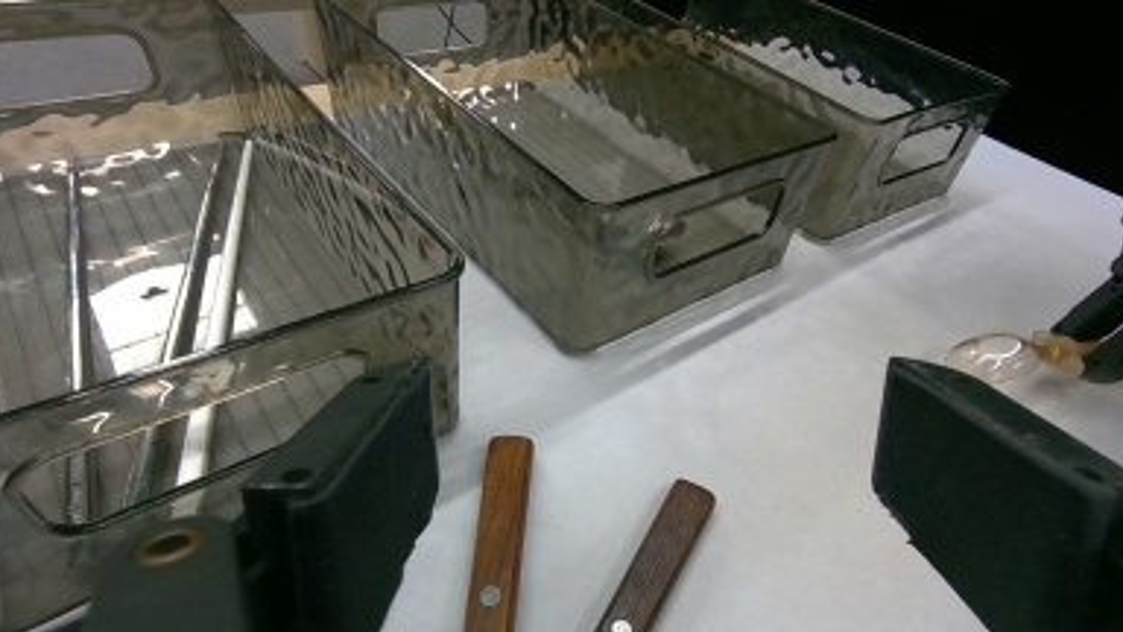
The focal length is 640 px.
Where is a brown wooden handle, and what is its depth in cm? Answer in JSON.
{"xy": [633, 612], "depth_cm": 19.0}
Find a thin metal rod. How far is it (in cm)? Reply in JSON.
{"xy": [179, 337], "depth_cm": 24.9}
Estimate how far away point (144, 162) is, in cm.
33.3
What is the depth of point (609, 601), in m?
0.201
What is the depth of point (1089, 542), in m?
0.066
